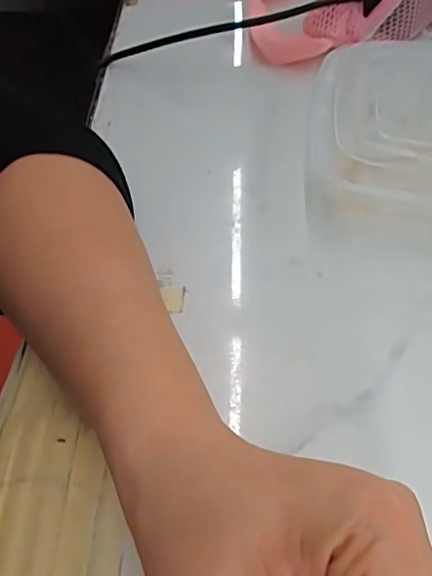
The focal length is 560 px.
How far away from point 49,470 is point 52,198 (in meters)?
0.121

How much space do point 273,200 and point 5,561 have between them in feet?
0.754

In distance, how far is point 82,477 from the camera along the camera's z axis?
0.236 meters

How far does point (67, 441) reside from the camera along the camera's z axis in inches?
9.61

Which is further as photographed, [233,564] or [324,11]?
[324,11]

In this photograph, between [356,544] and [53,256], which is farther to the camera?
[53,256]

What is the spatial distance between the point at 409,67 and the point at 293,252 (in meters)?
0.141

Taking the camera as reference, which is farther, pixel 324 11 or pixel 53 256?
pixel 324 11

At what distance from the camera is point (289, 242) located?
0.316m

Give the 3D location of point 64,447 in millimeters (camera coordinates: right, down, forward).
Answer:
(-66, 70, 243)

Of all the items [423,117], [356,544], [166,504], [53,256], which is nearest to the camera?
[356,544]

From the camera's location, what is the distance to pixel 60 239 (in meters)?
0.247

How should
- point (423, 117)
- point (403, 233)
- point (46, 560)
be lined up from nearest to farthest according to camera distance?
1. point (46, 560)
2. point (403, 233)
3. point (423, 117)

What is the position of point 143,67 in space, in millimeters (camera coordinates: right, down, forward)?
(-54, -166, 425)

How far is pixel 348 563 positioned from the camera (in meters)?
0.134

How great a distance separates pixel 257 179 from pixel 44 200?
0.465 ft

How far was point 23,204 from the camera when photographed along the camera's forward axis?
0.847ft

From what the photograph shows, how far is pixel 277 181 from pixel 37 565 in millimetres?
239

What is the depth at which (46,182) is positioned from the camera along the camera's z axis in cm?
26.4

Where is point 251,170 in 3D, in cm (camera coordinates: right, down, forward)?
(2.3, -7.4, 35.6)

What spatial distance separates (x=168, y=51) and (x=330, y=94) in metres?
0.137

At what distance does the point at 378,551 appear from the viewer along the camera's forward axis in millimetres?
131

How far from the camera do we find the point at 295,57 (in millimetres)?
421
